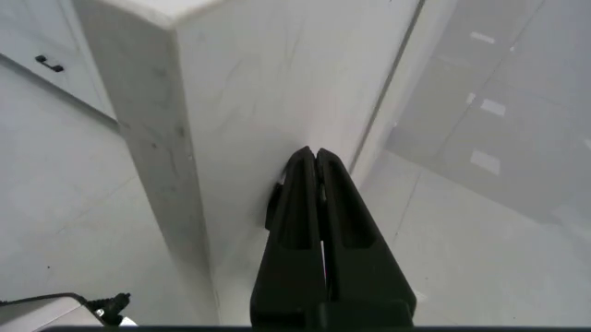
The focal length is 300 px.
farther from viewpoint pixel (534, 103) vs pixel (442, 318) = pixel (534, 103)
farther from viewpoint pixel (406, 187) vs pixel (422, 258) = pixel (406, 187)
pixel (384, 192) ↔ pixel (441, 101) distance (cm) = 35.5
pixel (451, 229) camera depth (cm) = 91.4
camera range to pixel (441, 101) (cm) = 98.1
